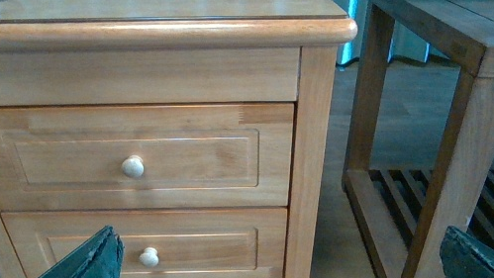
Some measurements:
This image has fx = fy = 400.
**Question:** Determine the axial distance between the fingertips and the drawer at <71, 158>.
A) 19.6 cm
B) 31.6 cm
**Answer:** B)

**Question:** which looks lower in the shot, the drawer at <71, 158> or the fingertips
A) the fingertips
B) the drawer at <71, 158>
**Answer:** A)

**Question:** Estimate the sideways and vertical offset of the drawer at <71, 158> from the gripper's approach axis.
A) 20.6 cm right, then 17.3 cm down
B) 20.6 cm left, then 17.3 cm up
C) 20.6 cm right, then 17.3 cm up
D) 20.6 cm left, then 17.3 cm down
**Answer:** D)

